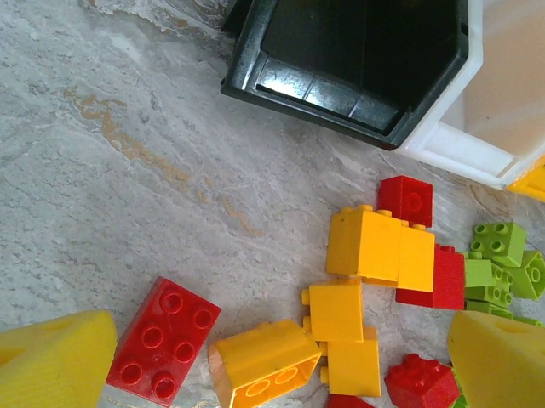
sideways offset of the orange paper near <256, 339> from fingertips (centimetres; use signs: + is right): Not in view
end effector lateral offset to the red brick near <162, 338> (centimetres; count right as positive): -5
